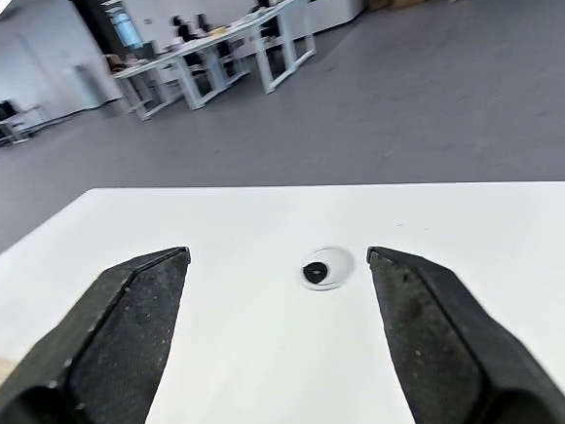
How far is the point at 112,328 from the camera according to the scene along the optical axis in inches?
2.30

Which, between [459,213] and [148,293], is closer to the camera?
[148,293]

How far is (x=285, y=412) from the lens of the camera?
7.84 inches

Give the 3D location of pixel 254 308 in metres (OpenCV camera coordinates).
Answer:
(-0.028, 0.096, 0.285)

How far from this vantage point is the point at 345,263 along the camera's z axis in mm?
291

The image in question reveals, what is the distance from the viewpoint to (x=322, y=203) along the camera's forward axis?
383 mm

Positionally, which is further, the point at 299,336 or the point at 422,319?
the point at 299,336

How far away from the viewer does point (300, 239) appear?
344mm

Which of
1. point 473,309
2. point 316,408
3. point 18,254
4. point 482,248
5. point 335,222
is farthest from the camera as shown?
point 18,254

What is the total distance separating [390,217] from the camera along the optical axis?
1.056 feet

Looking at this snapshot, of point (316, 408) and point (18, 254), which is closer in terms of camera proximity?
point (316, 408)

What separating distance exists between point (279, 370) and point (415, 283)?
194 mm

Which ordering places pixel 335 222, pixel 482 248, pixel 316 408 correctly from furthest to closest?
pixel 335 222 → pixel 482 248 → pixel 316 408

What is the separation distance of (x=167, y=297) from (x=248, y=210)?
350mm

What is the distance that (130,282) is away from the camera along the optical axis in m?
0.07

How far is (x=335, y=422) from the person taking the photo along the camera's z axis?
0.19 metres

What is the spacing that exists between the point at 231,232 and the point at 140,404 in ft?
1.11

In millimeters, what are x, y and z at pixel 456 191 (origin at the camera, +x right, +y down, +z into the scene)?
(185, -21, 319)

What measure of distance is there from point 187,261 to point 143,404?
0.05 metres

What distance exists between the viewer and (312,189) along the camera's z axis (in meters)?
0.41

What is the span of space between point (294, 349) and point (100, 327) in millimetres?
208

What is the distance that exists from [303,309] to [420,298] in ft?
0.69

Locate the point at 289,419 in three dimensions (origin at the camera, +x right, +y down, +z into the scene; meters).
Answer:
(0.005, 0.145, 0.195)
